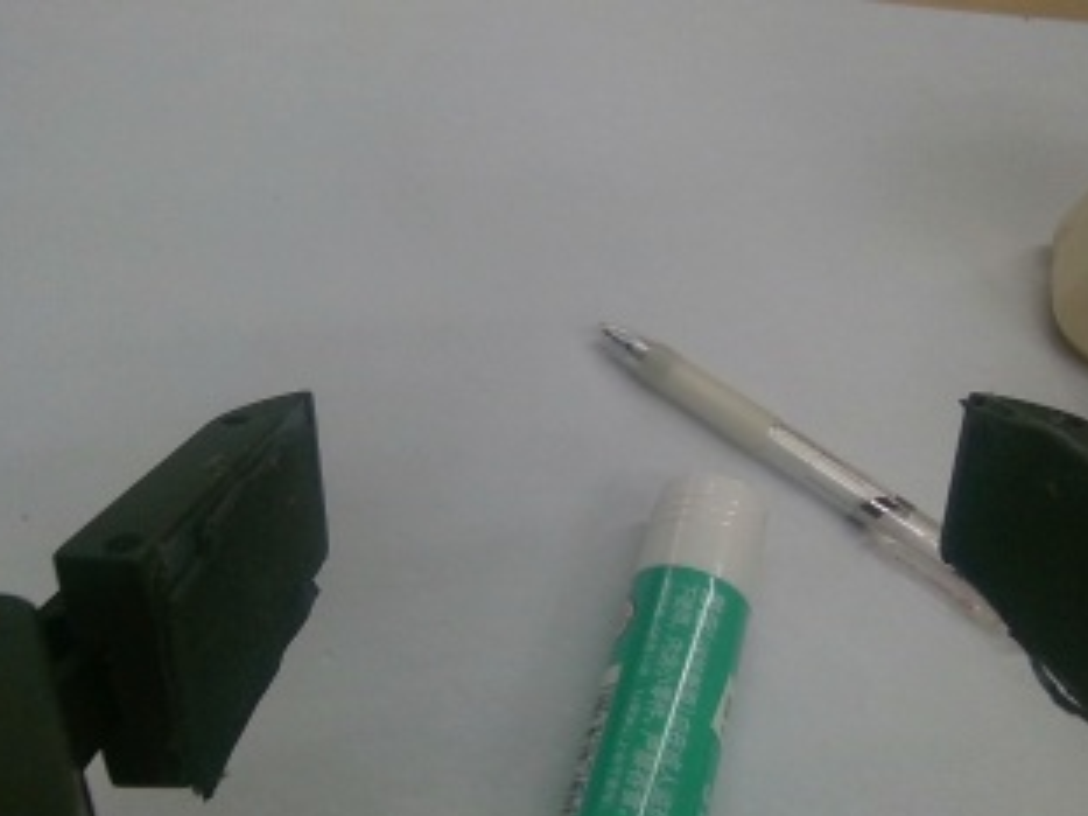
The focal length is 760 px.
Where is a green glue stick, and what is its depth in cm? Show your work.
Location: (652, 751)
Edge pixels: (613, 650), (734, 685)
Size in pixels = √((734 - 613)² + (685 - 650)²) = 126 px
Physical size ≈ 2.3 cm
Depth = focal length · physical size / size in pixels = 760 · 2.3 / 126 = 13.9 cm
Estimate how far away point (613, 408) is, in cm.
20.2
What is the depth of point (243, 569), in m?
0.076
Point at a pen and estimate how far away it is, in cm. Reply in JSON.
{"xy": [904, 530], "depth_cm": 19.4}
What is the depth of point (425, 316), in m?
0.204
